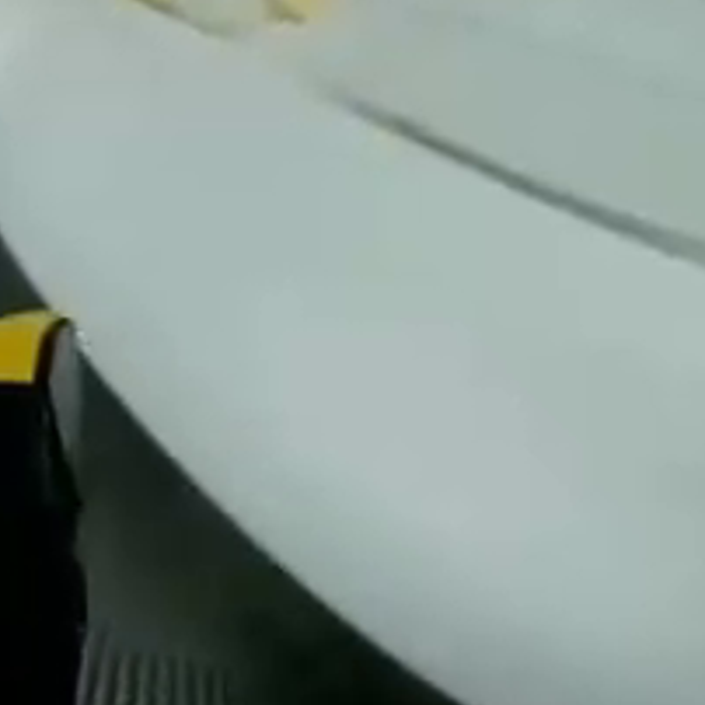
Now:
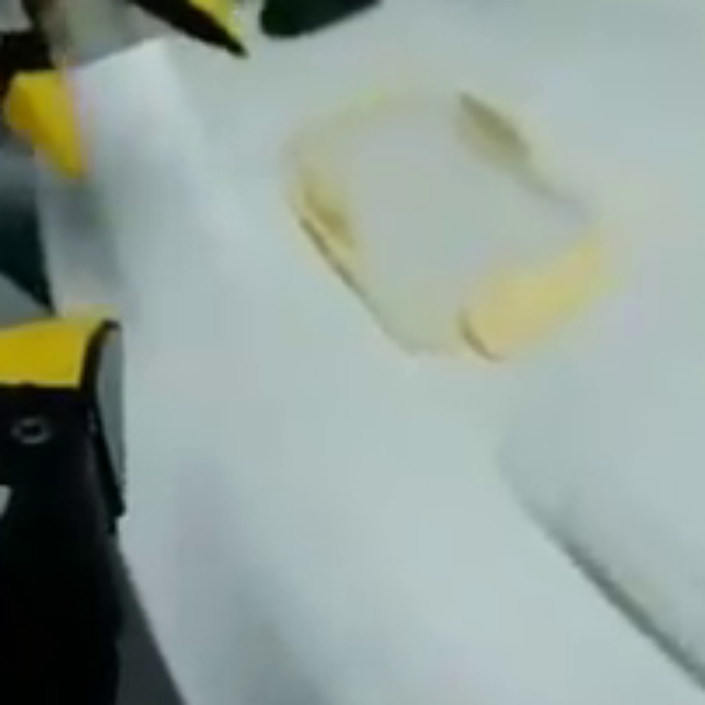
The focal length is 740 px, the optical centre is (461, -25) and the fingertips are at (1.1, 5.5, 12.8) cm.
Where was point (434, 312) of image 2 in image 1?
[244, 2]
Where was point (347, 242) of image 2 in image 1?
out of view
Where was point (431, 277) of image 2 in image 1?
out of view
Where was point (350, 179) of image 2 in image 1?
out of view
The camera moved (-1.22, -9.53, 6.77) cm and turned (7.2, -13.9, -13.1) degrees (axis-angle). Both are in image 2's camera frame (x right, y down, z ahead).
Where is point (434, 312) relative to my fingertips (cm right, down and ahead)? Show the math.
Match in image 1: (244, 2)
Lens distortion: too large to triangulate
Depth ≈ 28.4 cm
Right of the camera ≈ -1.1 cm
Down from the camera ≈ 14.0 cm
Offset = (right, down, depth) − fingertips = (-1.1, 14.0, 28.4) − (1.1, 5.5, 12.8) = (-2.2, 8.5, 15.6) cm
Between the fingers? no
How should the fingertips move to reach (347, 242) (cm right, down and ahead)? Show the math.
Match in image 1: out of view, so can't triangulate
Depth ≈ 31.9 cm
Right of the camera ≈ -5.2 cm
Down from the camera ≈ 12.2 cm
Offset = (right, down, depth) − fingertips = (-5.2, 12.2, 31.9) − (1.1, 5.5, 12.8) = (-6.3, 6.7, 19.1) cm
Between the fingers? no
